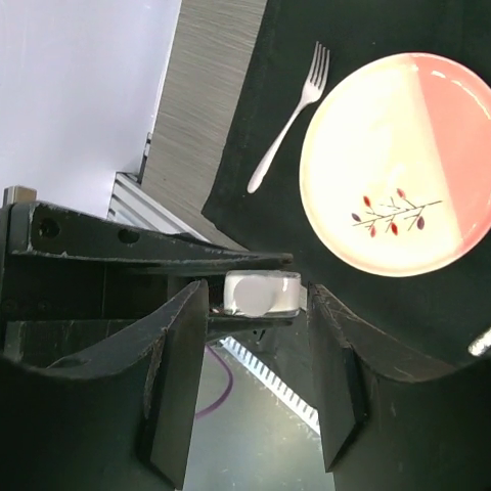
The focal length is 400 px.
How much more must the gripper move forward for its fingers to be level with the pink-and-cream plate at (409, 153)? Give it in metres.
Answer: 0.225
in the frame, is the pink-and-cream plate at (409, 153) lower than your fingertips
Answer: No
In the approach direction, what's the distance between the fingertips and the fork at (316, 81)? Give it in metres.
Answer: 0.335
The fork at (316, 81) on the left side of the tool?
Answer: No
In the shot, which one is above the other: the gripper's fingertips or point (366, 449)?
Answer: The gripper's fingertips
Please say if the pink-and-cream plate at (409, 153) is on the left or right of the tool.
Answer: right
